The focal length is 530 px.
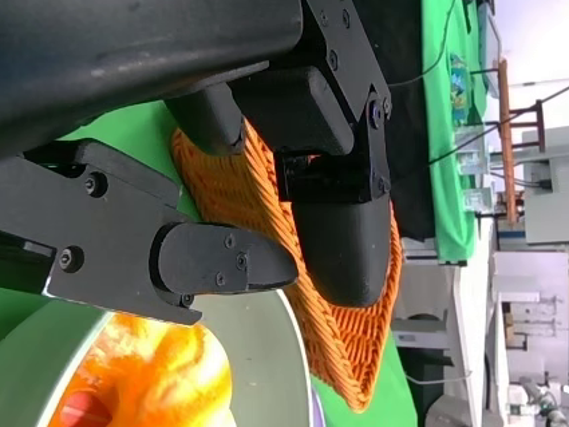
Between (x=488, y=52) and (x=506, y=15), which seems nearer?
(x=488, y=52)

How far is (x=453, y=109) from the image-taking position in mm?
1039

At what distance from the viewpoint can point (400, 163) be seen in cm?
104.0

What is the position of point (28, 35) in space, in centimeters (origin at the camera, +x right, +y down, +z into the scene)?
(-3.1, -2.2, 6.4)

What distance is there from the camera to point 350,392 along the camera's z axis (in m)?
0.396

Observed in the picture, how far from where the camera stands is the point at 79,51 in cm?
6.9

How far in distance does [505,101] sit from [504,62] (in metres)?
0.175

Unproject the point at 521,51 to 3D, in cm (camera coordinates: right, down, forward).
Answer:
(96.5, -66.0, 204.5)

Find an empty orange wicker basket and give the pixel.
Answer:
(346, 336)

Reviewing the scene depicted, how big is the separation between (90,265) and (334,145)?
7.5cm

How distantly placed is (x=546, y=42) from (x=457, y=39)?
1196mm

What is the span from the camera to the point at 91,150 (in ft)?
0.332

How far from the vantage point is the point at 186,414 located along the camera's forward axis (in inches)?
7.95

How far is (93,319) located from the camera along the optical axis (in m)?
0.174

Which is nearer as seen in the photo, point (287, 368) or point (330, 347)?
point (287, 368)

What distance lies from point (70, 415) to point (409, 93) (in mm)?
858

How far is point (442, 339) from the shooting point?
4.718 feet

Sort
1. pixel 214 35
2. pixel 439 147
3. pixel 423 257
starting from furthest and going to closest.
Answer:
pixel 423 257, pixel 439 147, pixel 214 35
